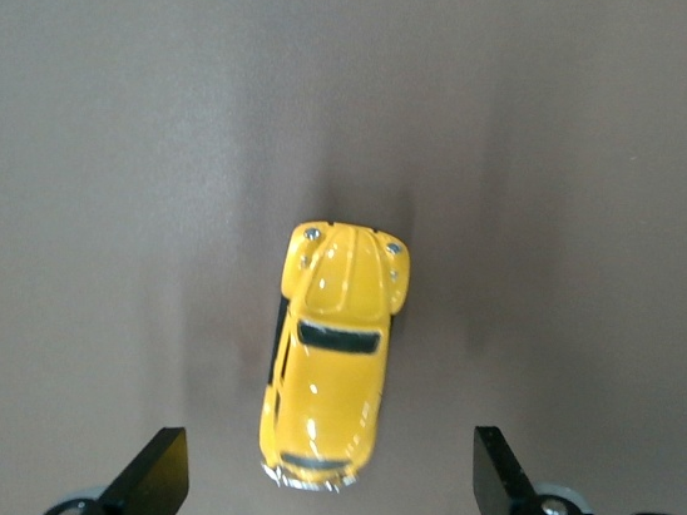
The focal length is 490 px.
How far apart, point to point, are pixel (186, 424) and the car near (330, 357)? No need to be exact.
It comes to 8 cm.
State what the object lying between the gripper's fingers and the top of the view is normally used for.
Playing with or collecting
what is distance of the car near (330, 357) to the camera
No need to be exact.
That's 17 cm.
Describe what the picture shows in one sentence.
A yellow toy car sits on a plain grey surface, seen from above, with two black gripper fingers at the bottom edge.
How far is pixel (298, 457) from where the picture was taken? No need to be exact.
It's roughly 18 cm from the lens.
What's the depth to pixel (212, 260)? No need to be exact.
Around 19 cm.
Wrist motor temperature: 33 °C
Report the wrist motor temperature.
33 °C
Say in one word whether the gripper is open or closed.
Open
